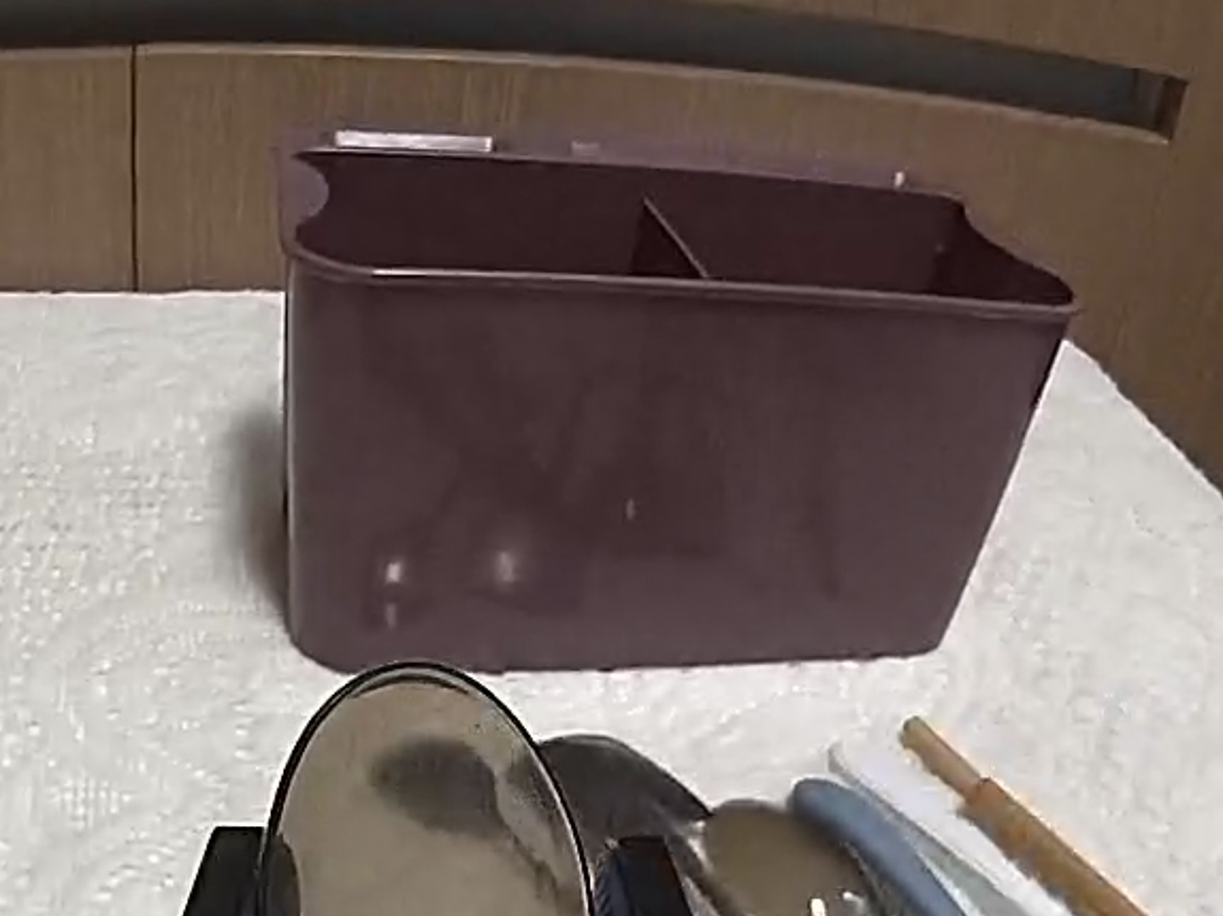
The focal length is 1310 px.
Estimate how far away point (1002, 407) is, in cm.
29.0
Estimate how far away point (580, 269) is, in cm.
33.5
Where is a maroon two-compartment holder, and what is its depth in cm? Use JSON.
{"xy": [653, 467], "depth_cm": 28.5}
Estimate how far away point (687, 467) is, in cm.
28.6
